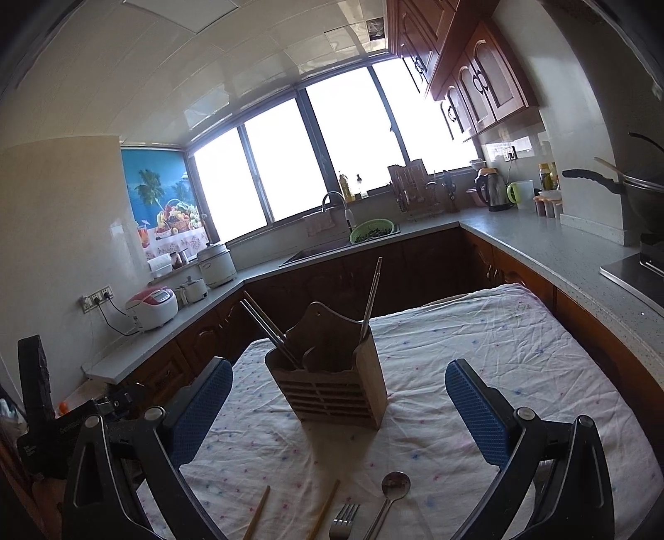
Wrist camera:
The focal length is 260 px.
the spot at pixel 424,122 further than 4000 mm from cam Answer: No.
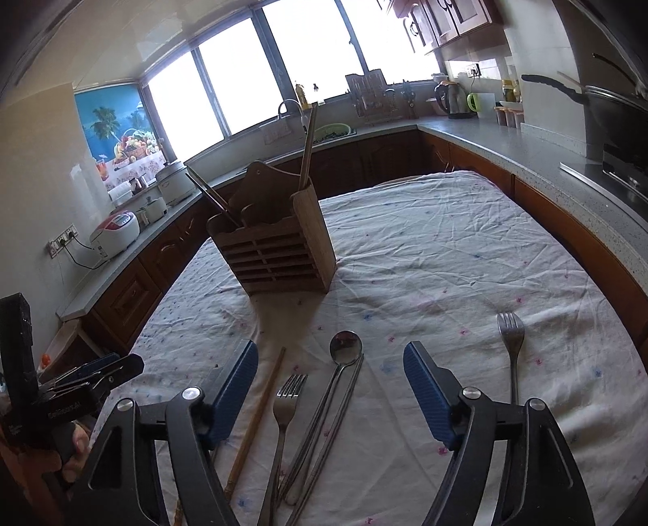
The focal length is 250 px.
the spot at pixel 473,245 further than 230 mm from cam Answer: Yes.
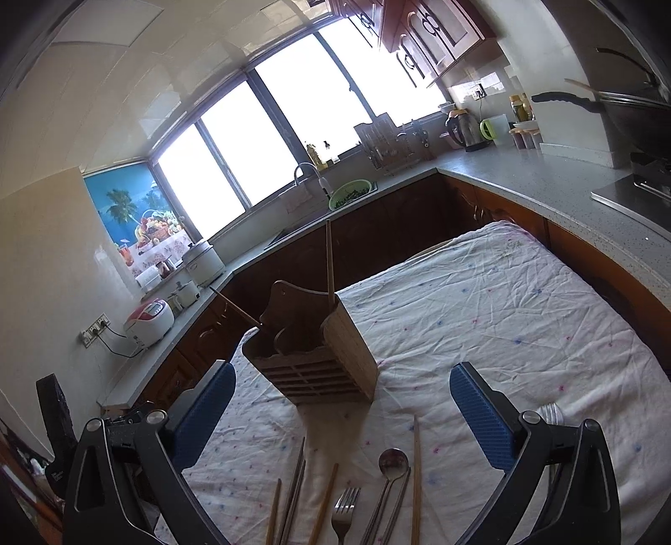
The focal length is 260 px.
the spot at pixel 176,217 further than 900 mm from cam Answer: Yes.
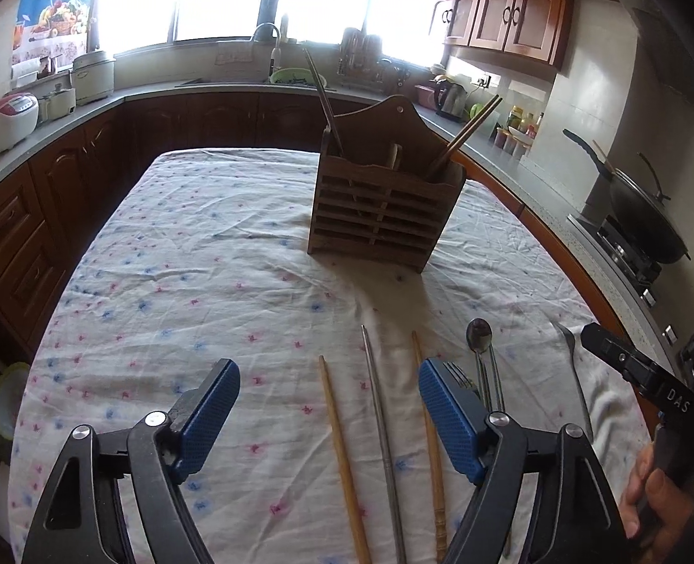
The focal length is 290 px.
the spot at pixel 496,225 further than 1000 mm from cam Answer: No.
